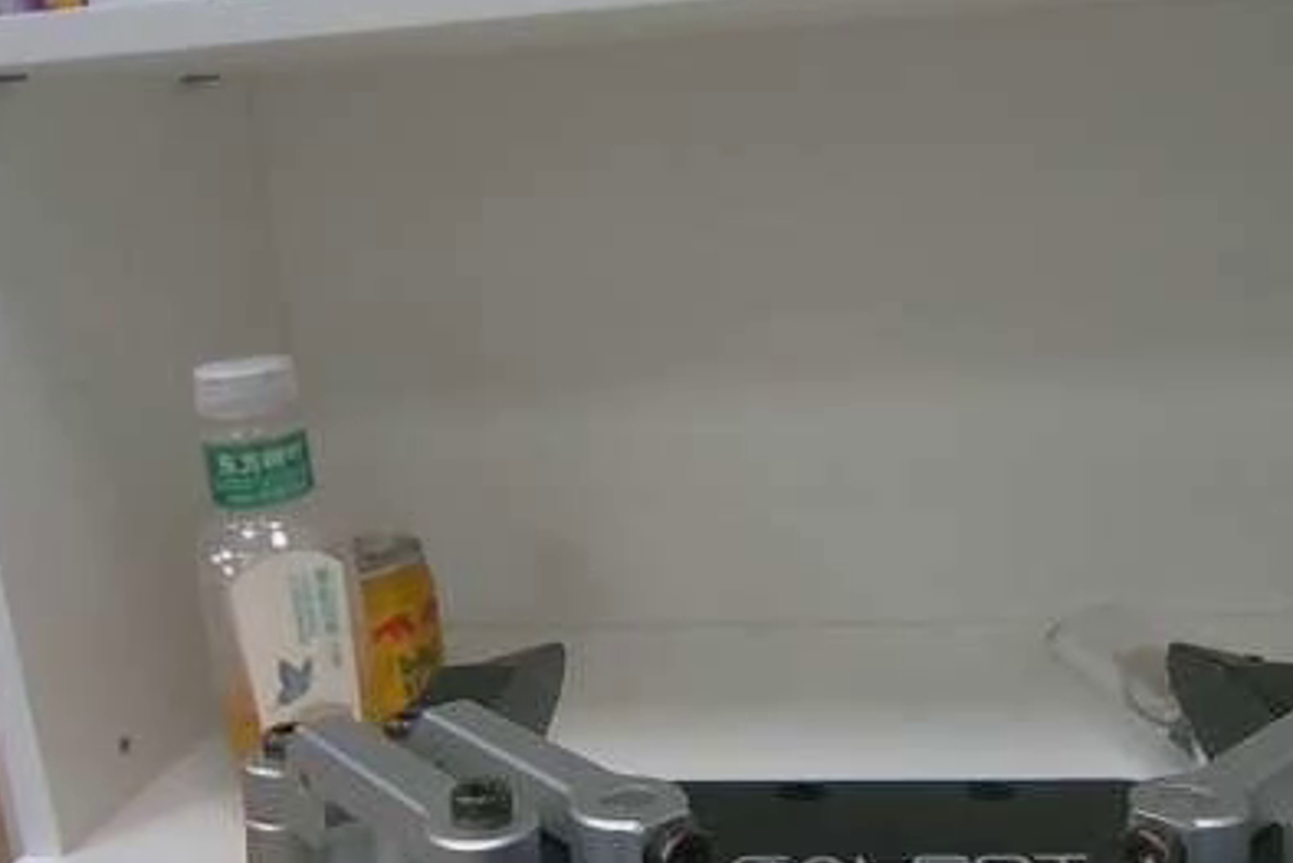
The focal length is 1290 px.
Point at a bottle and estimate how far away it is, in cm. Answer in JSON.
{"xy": [277, 585], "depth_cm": 52.3}
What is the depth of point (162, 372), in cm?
63.0
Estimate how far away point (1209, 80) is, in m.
0.634
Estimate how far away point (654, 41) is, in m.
0.669
